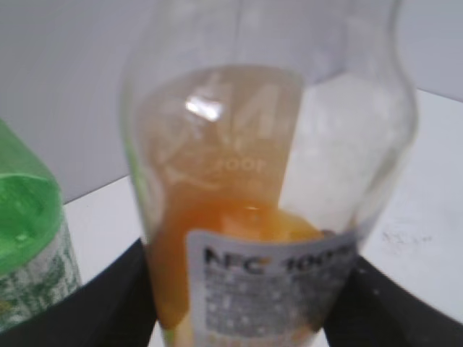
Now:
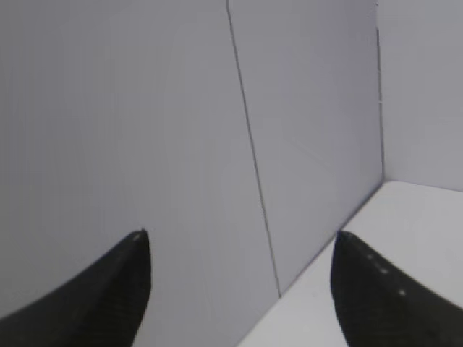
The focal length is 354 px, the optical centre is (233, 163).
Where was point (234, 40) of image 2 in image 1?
out of view
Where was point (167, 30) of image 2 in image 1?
out of view
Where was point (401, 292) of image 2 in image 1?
on the gripper
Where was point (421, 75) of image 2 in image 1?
out of view
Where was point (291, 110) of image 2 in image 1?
out of view
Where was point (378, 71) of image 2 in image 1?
out of view
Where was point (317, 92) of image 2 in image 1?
out of view
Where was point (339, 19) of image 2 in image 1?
out of view
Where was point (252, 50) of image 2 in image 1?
out of view
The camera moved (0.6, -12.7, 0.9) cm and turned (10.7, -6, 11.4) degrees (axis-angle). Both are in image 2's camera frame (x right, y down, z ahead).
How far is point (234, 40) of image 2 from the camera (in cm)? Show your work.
In image 1: out of view, so can't triangulate
Depth ≈ 40.1 cm
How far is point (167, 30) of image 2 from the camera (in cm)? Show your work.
In image 1: out of view, so can't triangulate
Depth ≈ 33.9 cm
